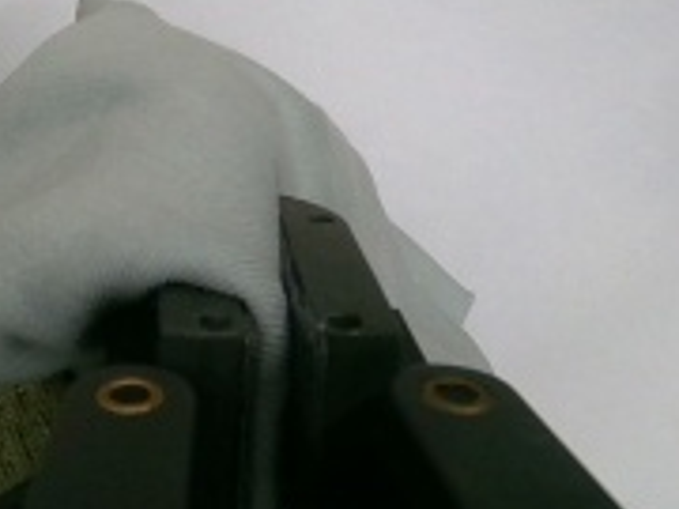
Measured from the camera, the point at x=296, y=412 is 9 centimetres away.
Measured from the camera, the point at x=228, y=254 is 9 centimetres away.
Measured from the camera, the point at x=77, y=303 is 9 centimetres away.
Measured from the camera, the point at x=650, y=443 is 44 centimetres away.
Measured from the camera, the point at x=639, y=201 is 47 centimetres away.
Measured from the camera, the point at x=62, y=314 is 9 centimetres away.
